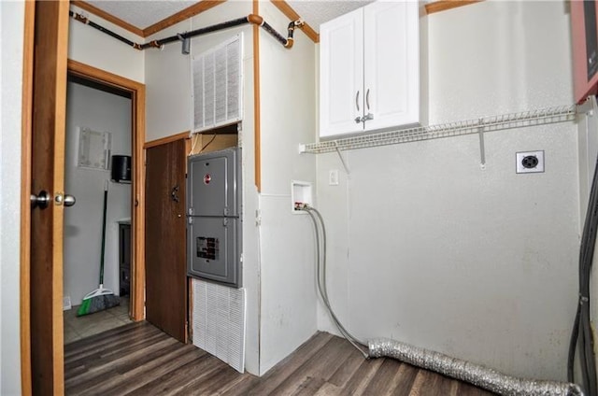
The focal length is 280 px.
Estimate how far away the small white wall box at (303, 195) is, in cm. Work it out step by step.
Opposite edges: (300, 181), (300, 213)
Actual size ≈ 26.9 cm
Size in pixels = 213 - 181 = 32 px
Distance from the camera = focal length × actual size / size in pixels = 280 × 26.9 / 32 = 235.4 cm
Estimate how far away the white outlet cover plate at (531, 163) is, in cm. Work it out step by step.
Opposite edges: (515, 162), (544, 162)
Actual size ≈ 16.9 cm
Size in pixels = 544 - 515 = 29 px
Distance from the camera = focal length × actual size / size in pixels = 280 × 16.9 / 29 = 163.2 cm
